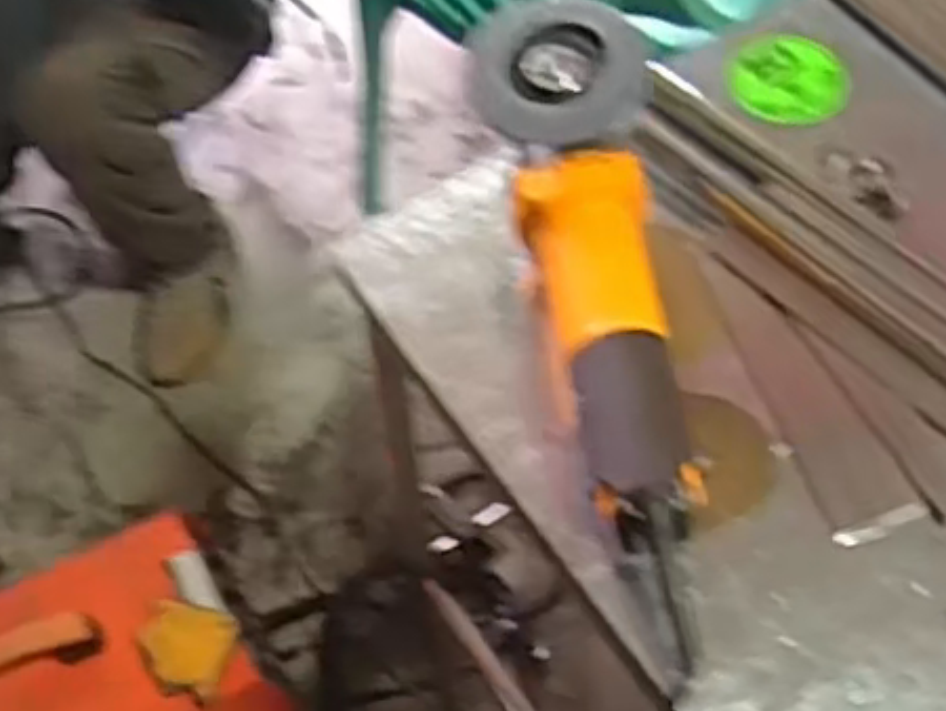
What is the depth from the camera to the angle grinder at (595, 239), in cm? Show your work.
Edges: (564, 0), (627, 552)
Physical size across the line of sight ≈ 29.6 cm
Apparent size = √((627 - 564)² + (552 - 0)²) = 556 px
Focal length ≈ 1280 px
Depth = focal length · physical size / apparent size = 1280 · 29.6 / 556 = 68.1 cm
